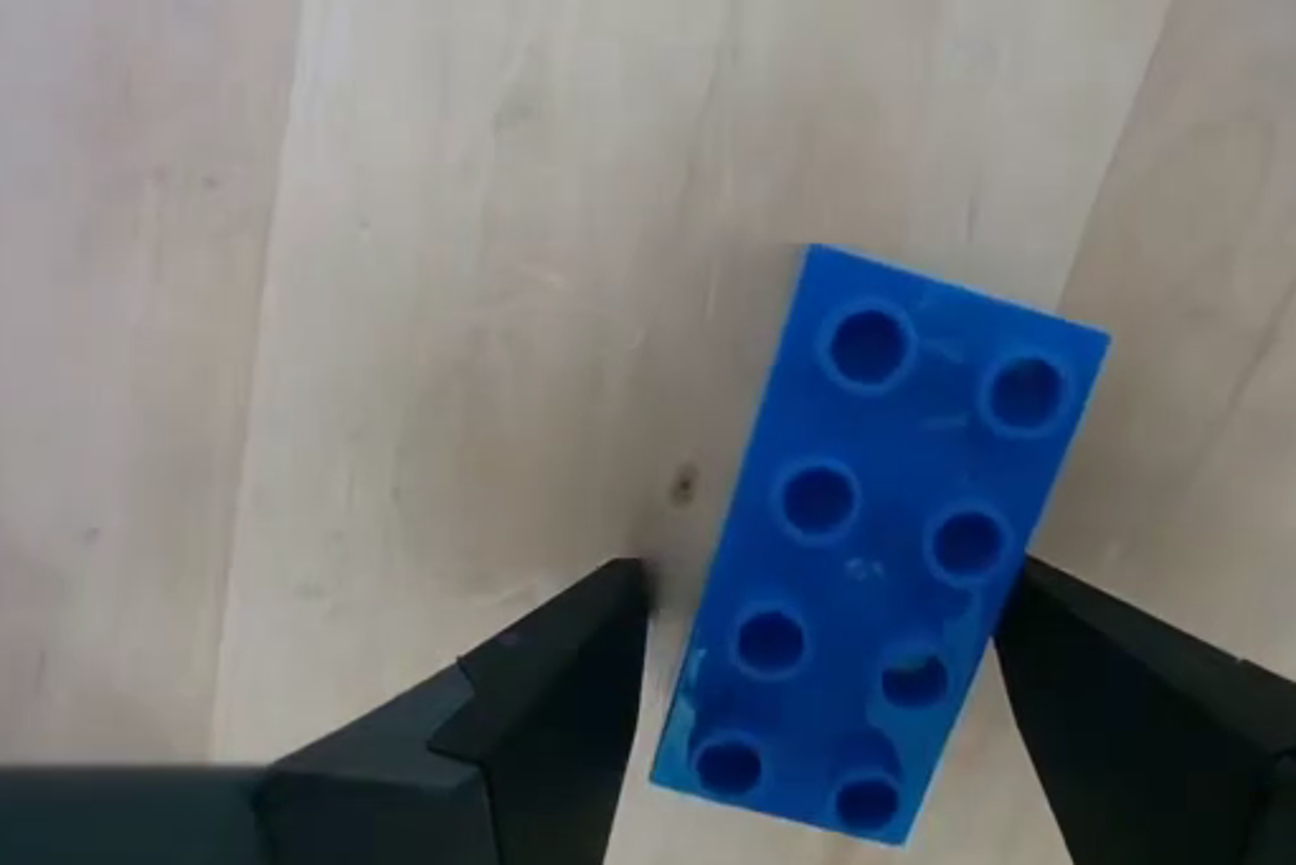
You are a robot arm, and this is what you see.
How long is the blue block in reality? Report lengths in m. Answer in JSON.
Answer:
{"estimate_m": 0.060}
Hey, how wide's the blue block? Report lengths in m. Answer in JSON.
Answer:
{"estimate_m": 0.030}
